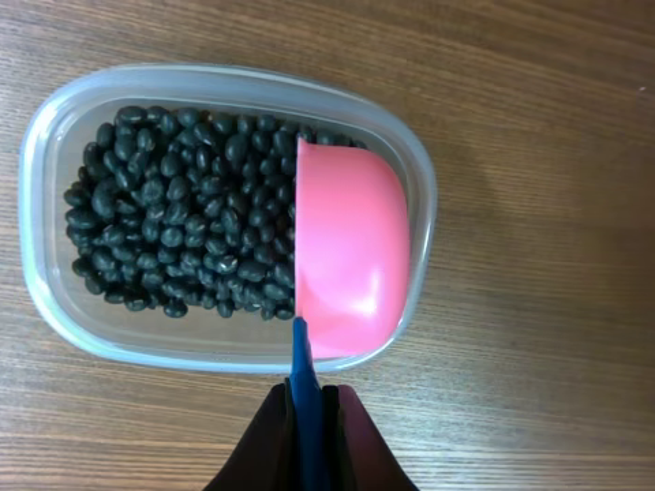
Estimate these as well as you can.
Which is further into the scene, pixel (59, 243) or pixel (534, 160)? Answer in a sentence.
In terms of distance to the camera, between pixel (59, 243) and pixel (534, 160) the larger belongs to pixel (534, 160).
What depth does the camera see pixel (2, 333) at? In cm, please. Answer in a sentence.
The depth of pixel (2, 333) is 24.1 cm.
Which one is deeper in the image, pixel (179, 197) or pixel (569, 167)? Answer in a sentence.
Of the pair pixel (569, 167) and pixel (179, 197), the one farther out is pixel (569, 167).
Range to pixel (609, 134)? In cm, please. Answer in a sentence.
The camera is separated from pixel (609, 134) by 26.7 cm.
distance from pixel (609, 134) to pixel (59, 243)? In cm, please. Answer in a sentence.
The real-world distance between pixel (609, 134) and pixel (59, 243) is approximately 29.8 cm.
Let me know the depth of pixel (431, 310). In cm, please. Answer in a sentence.
From the viewpoint of this photo, pixel (431, 310) is 28.0 cm away.
